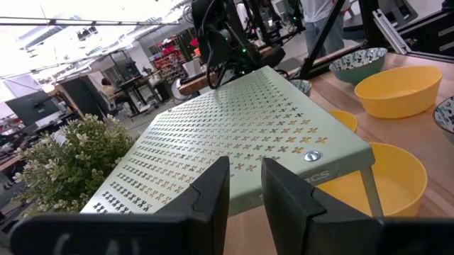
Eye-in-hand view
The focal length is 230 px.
Query: How far must I translate sideways so my jaws align with the patterned bowl @ (442, 117)?
Result: Right 25.1 centimetres
Query: How far must I translate sideways so my jaws align with the leafy plant @ (69, 166)?
Result: Left 22.7 centimetres
Query: How far must I translate sideways so my jaws align with the yellow mini bowl @ (404, 98)?
Result: Right 24.9 centimetres
